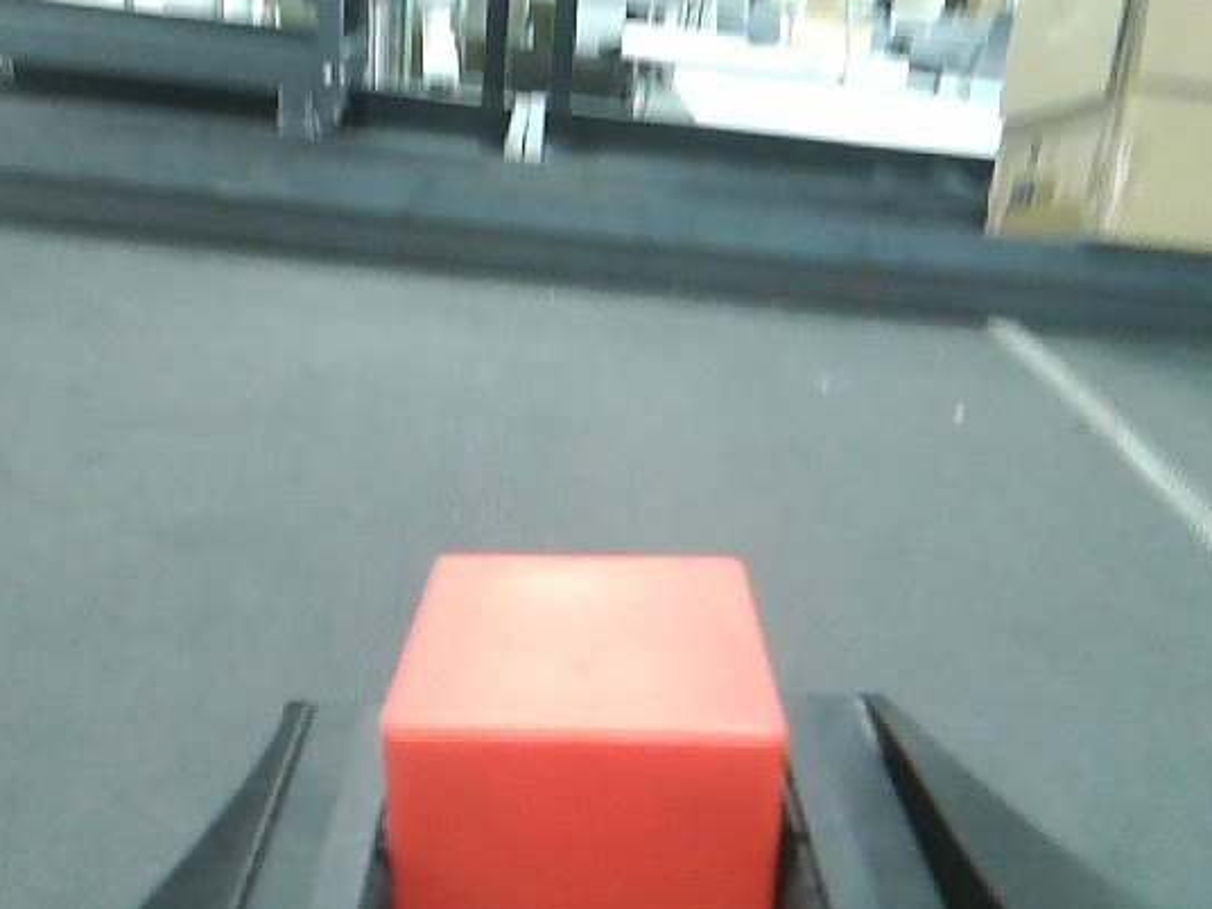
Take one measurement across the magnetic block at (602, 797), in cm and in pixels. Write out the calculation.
Real size ≈ 3.2 cm
Opposite edges: (390, 797), (781, 797)
Apparent size = 781 - 390 = 391 px
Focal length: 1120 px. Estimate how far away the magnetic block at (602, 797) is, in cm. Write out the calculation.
Distance from the camera = focal length * real size / apparent size = 1120 * 3.2 / 391 = 9.2 cm
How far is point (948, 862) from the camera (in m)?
0.083
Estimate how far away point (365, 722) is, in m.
0.102
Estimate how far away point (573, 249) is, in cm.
94.8
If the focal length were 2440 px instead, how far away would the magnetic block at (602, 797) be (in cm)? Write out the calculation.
Distance from the camera = focal length * real size / apparent size = 2440 * 3.2 / 391 = 20.0 cm
